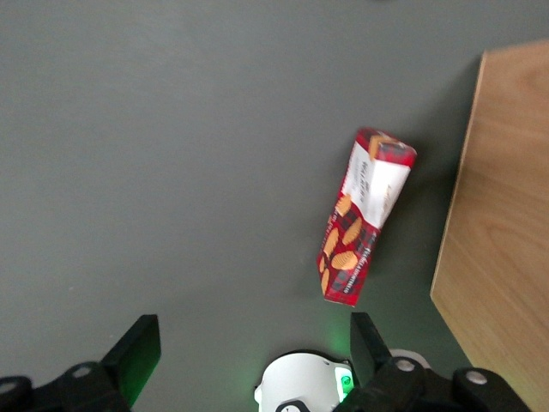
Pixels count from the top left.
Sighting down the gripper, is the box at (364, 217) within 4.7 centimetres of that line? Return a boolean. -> False
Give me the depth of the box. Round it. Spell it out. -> Thirty-eight centimetres.
